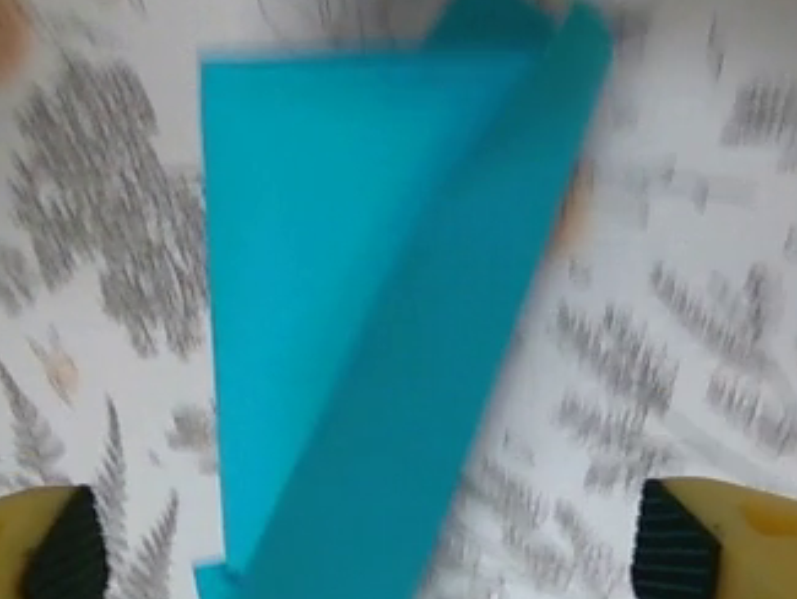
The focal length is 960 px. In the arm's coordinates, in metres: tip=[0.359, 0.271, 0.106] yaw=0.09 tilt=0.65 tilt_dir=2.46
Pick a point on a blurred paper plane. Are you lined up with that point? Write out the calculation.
Blurred paper plane: pixel (366, 310)
Spot straight below the gripper: (612, 349)
Error right in the picture ~ -0.039 m
Error up in the picture ~ 0.008 m
Picture right, in the arm's axes = (cos(yaw), sin(yaw)) = (cos(0.09), sin(0.09)) = (0.996, 0.090)
Picture up, in the arm's axes = (-sin(yaw), cos(yaw)) = (-0.090, 0.996)
Move = error right * picture right + error up * picture up = -0.039 * (0.996, 0.090) + 0.008 * (-0.090, 0.996) = (-0.040, 0.004) m
New position = tip + move = (0.359, 0.271) + (-0.040, 0.004) = (0.319, 0.275) m
Distance to move = sqrt((-0.040)**2 + 0.004**2) = 0.040 m
Lined up (within 0.02 m)? 0.040 >= 0.02, so no
